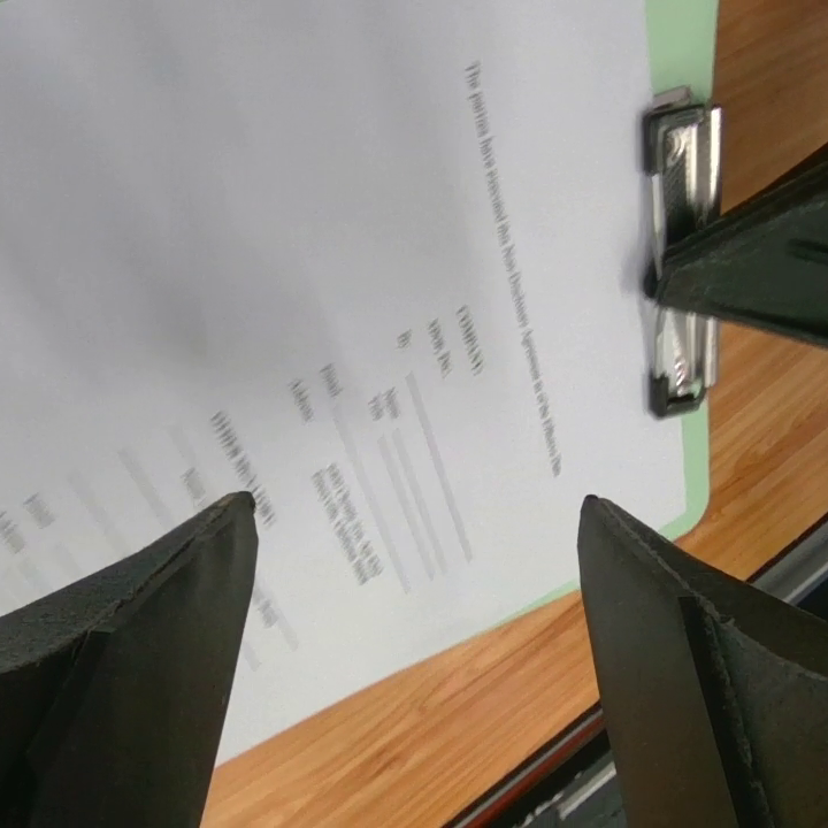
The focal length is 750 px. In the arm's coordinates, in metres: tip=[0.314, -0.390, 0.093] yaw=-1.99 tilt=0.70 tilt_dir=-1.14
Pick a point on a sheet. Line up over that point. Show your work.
Sheet: at (106, 293)
Where the gripper would land: (283, 398)
Offset right in the image: about -0.044 m
Offset up in the image: about 0.034 m
Image right, in the arm's axes = (cos(yaw), sin(yaw)) = (cos(-1.99), sin(-1.99)) = (-0.407, -0.913)
Image up, in the arm's axes = (-sin(yaw), cos(yaw)) = (0.913, -0.407)
Move = offset right * image right + offset up * image up = -0.044 * (-0.407, -0.913) + 0.034 * (0.913, -0.407) = (0.049, 0.026) m
New position = tip + move = (0.314, -0.390) + (0.049, 0.026) = (0.363, -0.364) m
Length of the move = sqrt(0.049^2 + 0.026^2) = 0.055 m
Lined up before the move (within 0.02 m)? 0.055 >= 0.02, so no
